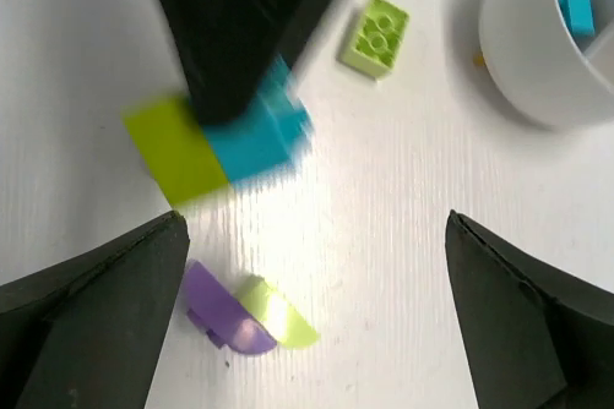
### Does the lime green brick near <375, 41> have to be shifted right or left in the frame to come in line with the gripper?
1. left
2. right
1

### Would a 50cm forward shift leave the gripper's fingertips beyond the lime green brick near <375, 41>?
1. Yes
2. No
1

